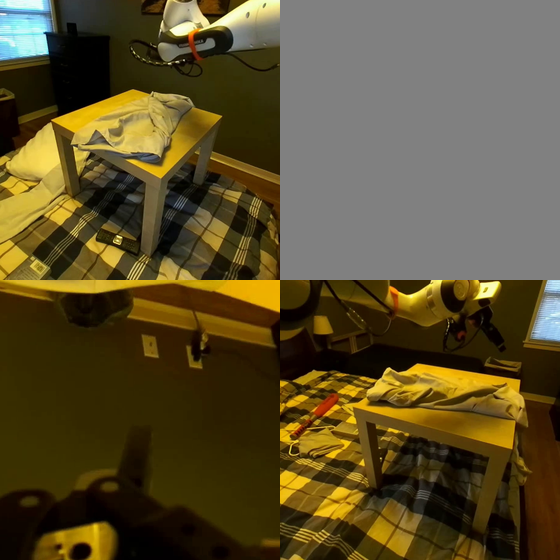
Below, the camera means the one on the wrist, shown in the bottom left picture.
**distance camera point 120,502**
11.1 cm

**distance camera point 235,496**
173.3 cm

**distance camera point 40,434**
150.0 cm

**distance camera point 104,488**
11.6 cm

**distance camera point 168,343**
187.3 cm

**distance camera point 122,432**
163.0 cm

